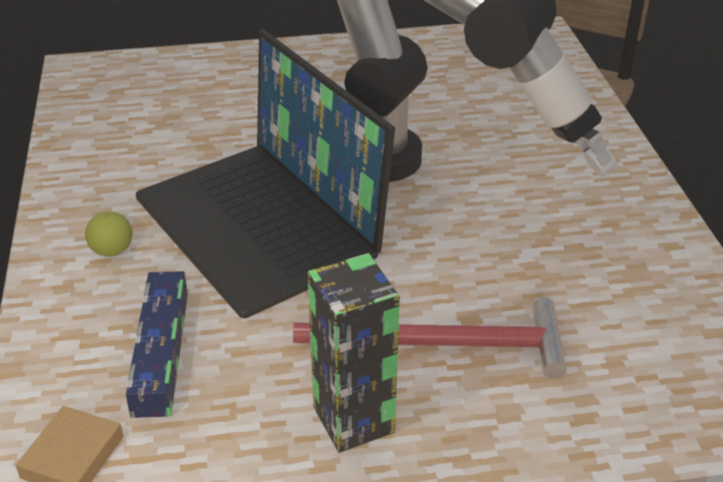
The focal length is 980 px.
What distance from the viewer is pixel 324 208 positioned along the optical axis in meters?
1.369

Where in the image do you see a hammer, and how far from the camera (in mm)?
[484, 337], 1163 mm

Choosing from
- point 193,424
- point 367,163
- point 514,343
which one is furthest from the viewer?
point 367,163

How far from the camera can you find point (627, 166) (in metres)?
1.470

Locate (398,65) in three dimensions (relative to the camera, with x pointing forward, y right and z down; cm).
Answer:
(134.1, 5.0, -24.0)

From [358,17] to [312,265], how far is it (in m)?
0.337

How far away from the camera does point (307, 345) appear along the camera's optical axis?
46.51 inches

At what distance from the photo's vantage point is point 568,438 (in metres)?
1.072

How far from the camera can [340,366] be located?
972 mm

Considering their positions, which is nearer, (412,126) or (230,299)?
(230,299)

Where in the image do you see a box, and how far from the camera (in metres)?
(354, 350), 0.967 metres

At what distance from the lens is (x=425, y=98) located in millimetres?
1619

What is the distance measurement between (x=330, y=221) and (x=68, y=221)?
367 millimetres

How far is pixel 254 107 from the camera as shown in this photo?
5.240ft

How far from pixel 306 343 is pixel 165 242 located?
0.279 meters

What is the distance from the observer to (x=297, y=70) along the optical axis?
132.5 cm

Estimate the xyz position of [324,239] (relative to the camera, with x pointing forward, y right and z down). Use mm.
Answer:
(1316, -49, -2)

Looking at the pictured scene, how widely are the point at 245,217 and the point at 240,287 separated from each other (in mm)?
142

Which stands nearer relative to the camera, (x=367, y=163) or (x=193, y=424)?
(x=193, y=424)
